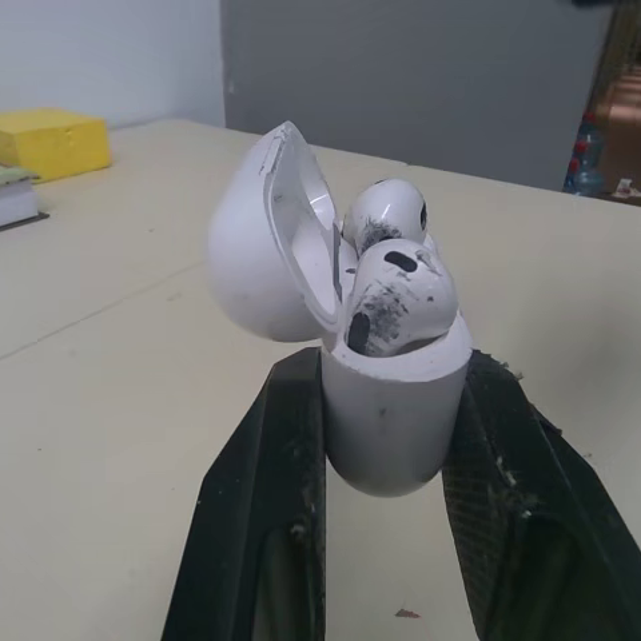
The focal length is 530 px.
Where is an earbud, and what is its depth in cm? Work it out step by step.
Position in the image: (403, 294)
Endpoints: (401, 239), (401, 351)
Size in the image = 351 - 239 = 112 px
True size: about 1.5 cm
Distance = focal length * true size / size in the image = 530 * 1.5 / 112 = 7.1 cm
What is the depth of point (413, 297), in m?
0.07
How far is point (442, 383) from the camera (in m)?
0.07
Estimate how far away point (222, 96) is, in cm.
86.2
